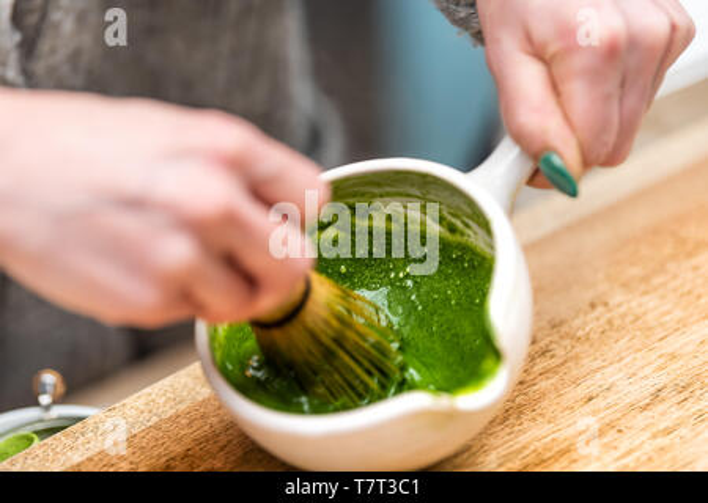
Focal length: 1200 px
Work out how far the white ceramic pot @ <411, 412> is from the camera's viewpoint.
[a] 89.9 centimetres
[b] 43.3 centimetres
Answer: b
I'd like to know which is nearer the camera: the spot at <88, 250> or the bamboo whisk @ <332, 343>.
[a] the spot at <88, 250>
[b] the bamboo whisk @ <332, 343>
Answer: a
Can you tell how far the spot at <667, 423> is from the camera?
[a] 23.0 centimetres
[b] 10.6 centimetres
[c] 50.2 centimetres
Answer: c
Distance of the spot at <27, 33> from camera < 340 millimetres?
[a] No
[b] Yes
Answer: a
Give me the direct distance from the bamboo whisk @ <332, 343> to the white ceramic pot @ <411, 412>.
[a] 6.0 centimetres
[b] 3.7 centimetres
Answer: a
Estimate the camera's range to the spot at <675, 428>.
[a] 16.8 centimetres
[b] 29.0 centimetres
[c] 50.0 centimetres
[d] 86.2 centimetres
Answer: c
